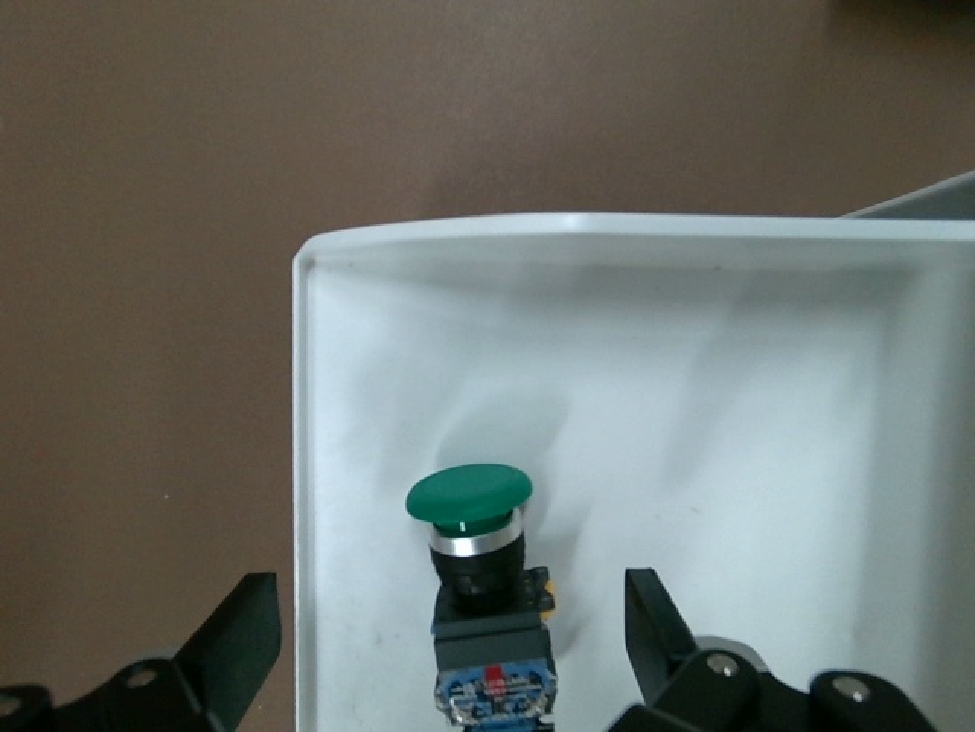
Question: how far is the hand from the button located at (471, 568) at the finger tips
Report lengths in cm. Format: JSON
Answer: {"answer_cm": 0.8}

